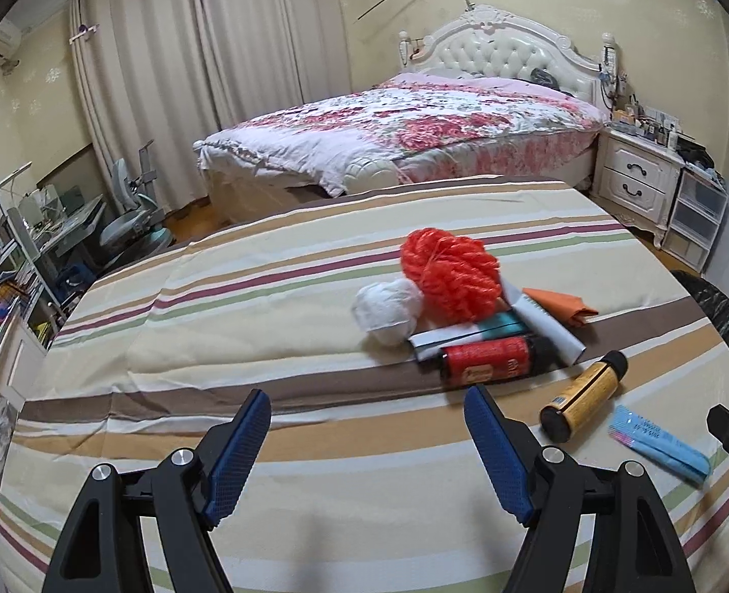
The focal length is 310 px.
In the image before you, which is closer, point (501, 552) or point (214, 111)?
point (501, 552)

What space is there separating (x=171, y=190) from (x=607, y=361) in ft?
9.608

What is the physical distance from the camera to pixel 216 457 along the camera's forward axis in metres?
0.069

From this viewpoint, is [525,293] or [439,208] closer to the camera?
[525,293]

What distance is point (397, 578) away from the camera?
9.9 cm

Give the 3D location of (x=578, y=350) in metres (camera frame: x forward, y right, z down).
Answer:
(0.157, 0.131, 0.032)

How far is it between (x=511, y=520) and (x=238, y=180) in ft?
4.316

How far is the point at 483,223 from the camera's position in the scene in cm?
30.4

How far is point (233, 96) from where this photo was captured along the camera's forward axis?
6.945ft

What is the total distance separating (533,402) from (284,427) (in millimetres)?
149

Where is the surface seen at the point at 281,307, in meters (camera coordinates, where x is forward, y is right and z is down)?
(0.251, -0.068, 0.009)

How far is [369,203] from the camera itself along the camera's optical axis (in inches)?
14.70

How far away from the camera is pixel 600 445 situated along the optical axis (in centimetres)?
12.4

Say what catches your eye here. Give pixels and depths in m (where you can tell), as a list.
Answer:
- blue packet (659, 444)
- white wad (388, 311): 0.187 m
- red net ball (451, 273)
- red bottle (490, 361): 0.161 m
- striped table (271, 327): 0.236 m
- yellow bottle (583, 395): 0.130 m

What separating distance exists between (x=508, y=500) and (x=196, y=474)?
8.2 centimetres

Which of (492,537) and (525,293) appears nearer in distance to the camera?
(492,537)

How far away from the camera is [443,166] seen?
2.067 feet

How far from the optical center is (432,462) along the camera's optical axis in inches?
5.63
